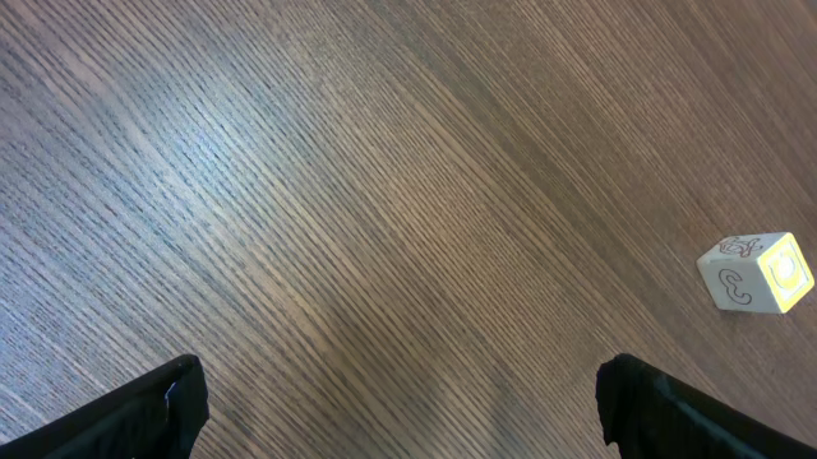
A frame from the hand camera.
Fingertips to the cube located at column 758, row 279: how far?
Options: 195mm | 329mm
195mm
